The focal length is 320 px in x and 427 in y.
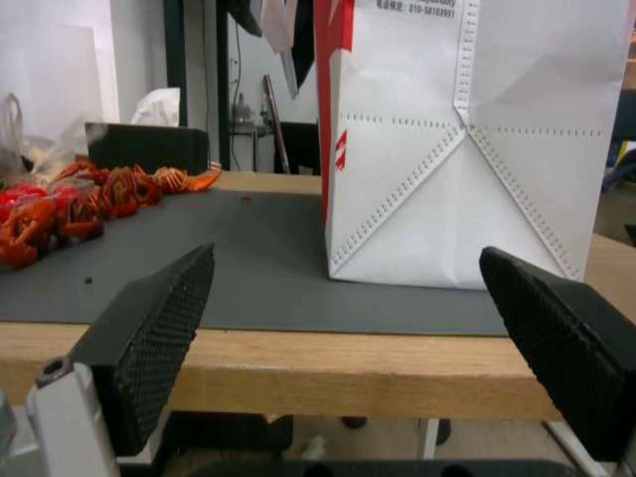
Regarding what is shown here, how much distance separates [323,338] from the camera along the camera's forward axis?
18.5 cm

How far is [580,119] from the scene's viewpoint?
0.725ft

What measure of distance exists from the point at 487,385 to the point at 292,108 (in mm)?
2906

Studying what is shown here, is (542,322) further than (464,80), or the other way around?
(464,80)

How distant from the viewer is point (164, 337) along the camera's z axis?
0.08 m

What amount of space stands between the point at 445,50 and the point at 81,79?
0.82 m

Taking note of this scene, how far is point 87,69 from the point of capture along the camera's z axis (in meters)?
0.72

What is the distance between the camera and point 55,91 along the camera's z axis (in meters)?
0.73

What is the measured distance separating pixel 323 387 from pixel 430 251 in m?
0.13

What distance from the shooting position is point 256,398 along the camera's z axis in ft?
0.54

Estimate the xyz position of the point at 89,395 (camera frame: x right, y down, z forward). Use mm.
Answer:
(-44, 23, 62)

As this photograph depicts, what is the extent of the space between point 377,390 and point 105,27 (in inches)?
34.87

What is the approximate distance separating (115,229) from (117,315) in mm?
313

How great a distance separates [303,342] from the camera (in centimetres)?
18.1

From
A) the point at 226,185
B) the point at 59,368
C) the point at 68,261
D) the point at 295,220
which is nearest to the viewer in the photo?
the point at 59,368

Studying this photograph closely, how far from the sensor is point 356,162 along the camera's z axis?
0.767ft

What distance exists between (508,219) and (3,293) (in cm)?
36.4

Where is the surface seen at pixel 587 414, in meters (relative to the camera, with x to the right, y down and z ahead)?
(0.063, 0.031, 0.072)

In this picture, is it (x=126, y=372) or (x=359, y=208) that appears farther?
(x=359, y=208)

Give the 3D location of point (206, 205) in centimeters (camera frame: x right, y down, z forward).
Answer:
(-16.3, -3.6, 47.3)

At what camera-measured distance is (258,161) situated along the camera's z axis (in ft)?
6.95

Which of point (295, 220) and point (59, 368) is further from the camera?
point (295, 220)

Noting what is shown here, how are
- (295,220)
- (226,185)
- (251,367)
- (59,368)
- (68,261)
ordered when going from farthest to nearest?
1. (226,185)
2. (295,220)
3. (68,261)
4. (251,367)
5. (59,368)
